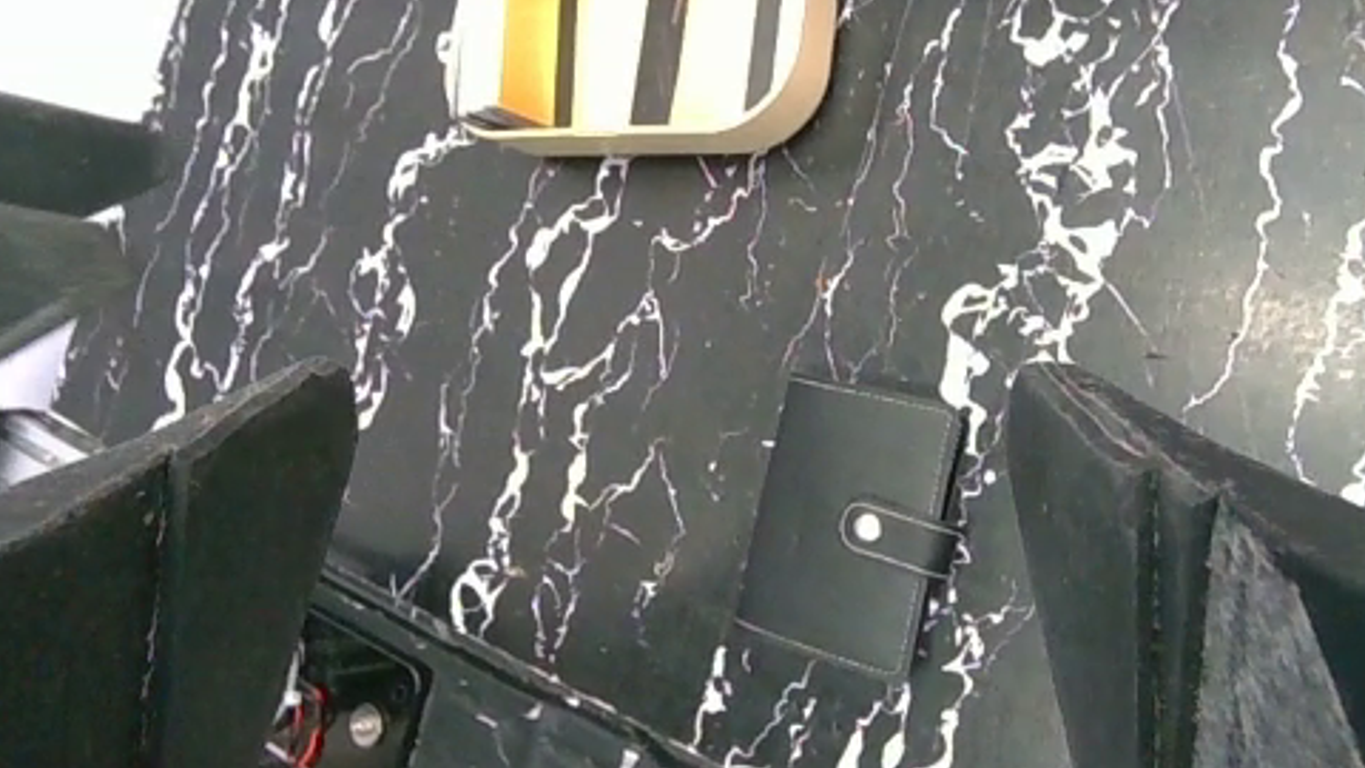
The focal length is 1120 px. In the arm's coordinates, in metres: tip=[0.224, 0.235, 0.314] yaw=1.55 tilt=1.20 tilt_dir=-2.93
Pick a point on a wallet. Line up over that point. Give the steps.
Wallet: pixel (854, 541)
Where the gripper would land: (1120, 484)
Error right in the picture ≈ -0.095 m
Error up in the picture ≈ -0.019 m
Picture right, in the arm's axes = (cos(yaw), sin(yaw)) = (cos(1.55), sin(1.55)) = (0.021, 1.000)
Picture up, in the arm's axes = (-sin(yaw), cos(yaw)) = (-1.000, 0.021)
Move = error right · picture right + error up · picture up = -0.095 · (0.021, 1.000) + (-0.019) · (-1.000, 0.021) = (0.017, -0.095) m
Target = tip + move = (0.224, 0.235) + (0.017, -0.095) = (0.241, 0.140) m
Length of the move = √(0.017² + (-0.095)²) = 0.097 m
Lined up before the move (within 0.02 m)? 0.097 ≥ 0.02, so no
